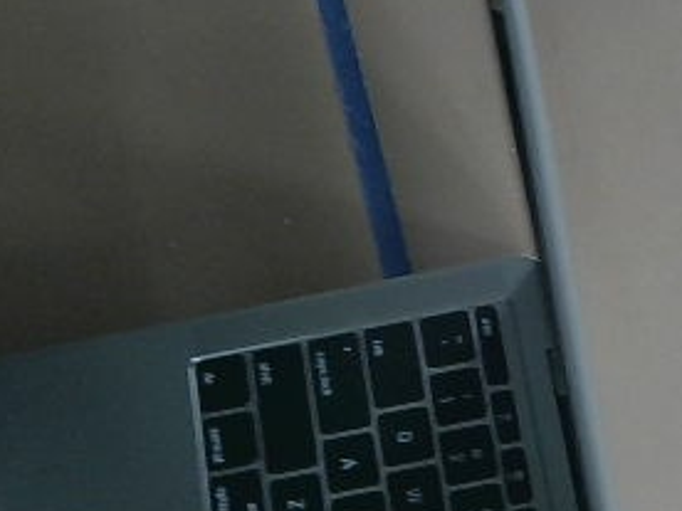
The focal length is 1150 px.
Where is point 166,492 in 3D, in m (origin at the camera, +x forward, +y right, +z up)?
(0.379, -0.055, -0.077)

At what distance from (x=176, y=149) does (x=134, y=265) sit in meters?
0.044

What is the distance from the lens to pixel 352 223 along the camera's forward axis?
399 millimetres

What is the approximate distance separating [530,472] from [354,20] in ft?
0.569

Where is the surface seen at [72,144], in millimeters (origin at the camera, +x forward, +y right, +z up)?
(427, -94, 39)

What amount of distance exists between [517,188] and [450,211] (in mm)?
24

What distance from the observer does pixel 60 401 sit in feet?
1.299

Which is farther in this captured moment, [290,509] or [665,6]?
[665,6]

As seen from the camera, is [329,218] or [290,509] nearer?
[290,509]

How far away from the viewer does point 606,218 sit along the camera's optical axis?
1.255 feet

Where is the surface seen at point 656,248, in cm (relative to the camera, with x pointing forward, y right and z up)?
(37.7, 10.5, 0.3)

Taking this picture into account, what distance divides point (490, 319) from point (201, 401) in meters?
0.098

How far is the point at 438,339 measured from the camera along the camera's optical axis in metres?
0.376

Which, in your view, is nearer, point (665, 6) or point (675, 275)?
point (675, 275)

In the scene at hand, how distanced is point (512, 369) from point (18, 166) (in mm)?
191

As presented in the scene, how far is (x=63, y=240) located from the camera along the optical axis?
16.44 inches

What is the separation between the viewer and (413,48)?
1.352 feet

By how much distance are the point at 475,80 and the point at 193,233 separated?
4.40 inches

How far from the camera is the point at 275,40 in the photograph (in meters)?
0.423

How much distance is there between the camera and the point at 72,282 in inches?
16.25

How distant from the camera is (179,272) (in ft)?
1.334
